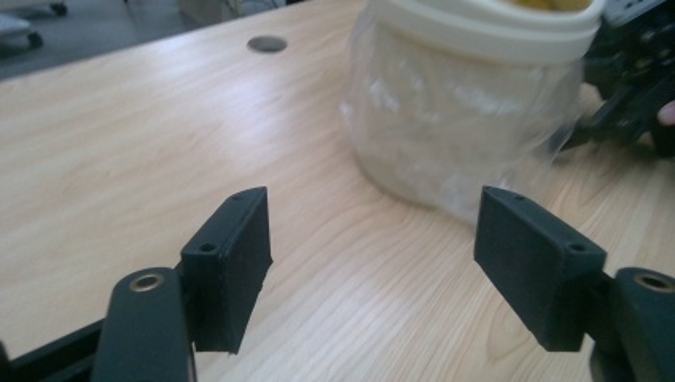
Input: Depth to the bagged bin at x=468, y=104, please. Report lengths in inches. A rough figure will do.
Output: Around 7 inches.
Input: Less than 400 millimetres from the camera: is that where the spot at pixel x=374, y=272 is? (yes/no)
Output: yes
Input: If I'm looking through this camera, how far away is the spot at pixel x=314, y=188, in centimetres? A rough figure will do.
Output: About 27 centimetres from the camera.
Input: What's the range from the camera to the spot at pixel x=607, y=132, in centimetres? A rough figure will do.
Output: Around 28 centimetres.
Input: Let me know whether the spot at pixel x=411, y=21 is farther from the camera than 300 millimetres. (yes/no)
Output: no
